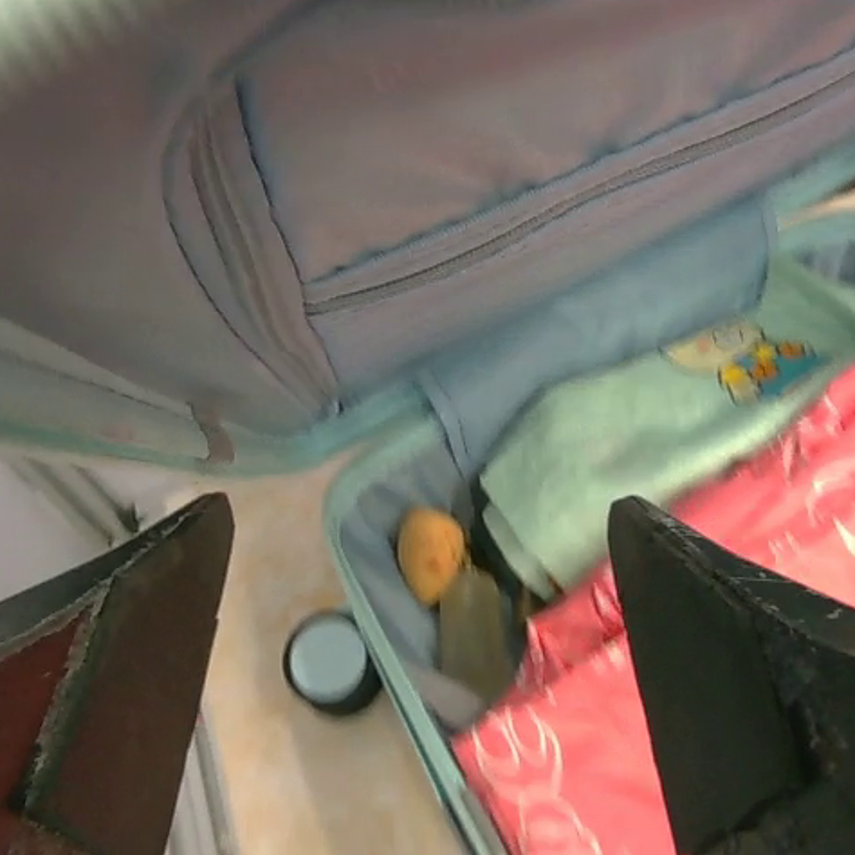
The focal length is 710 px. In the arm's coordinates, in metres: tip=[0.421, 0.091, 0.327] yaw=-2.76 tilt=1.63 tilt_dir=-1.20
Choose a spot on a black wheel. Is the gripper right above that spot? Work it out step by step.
Black wheel: pixel (327, 661)
Where the gripper would land: (539, 787)
Error right in the image ≈ -0.126 m
Error up in the image ≈ 0.099 m
Image right, in the arm's axes = (cos(yaw), sin(yaw)) = (cos(-2.76), sin(-2.76)) = (-0.928, -0.372)
Image up, in the arm's axes = (-sin(yaw), cos(yaw)) = (0.372, -0.928)
Move = error right × image right + error up × image up = -0.126 × (-0.928, -0.372) + 0.099 × (0.372, -0.928) = (0.154, -0.045) m
Target = tip + move = (0.421, 0.091) + (0.154, -0.045) = (0.575, 0.046) m
Distance to move = √(0.154² + (-0.045)²) = 0.160 m
Lined up (within 0.02 m)? 0.160 ≥ 0.02, so no
